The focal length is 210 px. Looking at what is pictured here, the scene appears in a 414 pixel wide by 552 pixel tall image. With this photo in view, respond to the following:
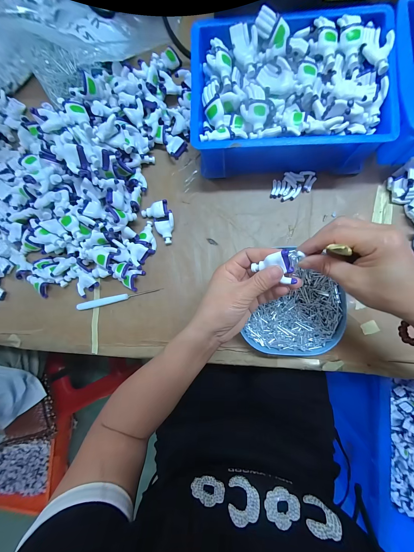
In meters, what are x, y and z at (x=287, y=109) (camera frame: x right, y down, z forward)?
(0.107, -0.218, 0.286)

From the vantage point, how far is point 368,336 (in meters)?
0.292

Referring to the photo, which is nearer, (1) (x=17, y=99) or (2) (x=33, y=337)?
(2) (x=33, y=337)

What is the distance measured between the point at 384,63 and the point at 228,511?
20.19 inches

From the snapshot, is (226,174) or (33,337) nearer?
(226,174)

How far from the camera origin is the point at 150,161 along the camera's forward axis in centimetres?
35.9

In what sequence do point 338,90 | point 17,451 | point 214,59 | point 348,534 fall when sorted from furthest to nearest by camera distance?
1. point 17,451
2. point 214,59
3. point 338,90
4. point 348,534

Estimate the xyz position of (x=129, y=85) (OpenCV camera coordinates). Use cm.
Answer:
(-11.6, -29.0, 35.0)

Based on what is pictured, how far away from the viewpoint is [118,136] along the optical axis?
32.9 cm

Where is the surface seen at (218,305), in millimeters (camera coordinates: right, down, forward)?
(12, 30, 211)

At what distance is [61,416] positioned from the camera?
0.686 meters

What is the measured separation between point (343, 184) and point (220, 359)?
32.6cm

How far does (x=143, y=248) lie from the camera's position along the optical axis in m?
0.334

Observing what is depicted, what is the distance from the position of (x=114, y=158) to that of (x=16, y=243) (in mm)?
220

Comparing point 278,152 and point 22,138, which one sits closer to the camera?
point 278,152

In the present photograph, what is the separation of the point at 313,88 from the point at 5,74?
54.0 centimetres

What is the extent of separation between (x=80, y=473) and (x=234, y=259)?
0.285m

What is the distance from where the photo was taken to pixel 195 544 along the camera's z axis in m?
0.231

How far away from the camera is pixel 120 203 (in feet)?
1.044

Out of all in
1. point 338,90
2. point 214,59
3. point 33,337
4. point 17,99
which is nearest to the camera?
point 338,90

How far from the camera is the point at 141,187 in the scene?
352mm

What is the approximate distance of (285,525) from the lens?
0.176 m

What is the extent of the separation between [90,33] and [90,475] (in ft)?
2.007
